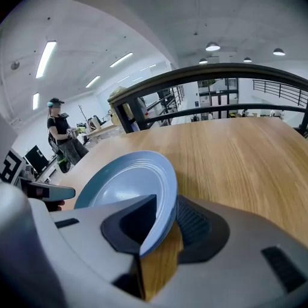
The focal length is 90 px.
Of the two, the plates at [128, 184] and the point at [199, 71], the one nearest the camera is the plates at [128, 184].
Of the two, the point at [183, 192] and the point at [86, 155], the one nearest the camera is the point at [183, 192].
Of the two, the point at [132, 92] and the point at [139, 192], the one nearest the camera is the point at [139, 192].
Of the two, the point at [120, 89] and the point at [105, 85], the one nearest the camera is the point at [120, 89].
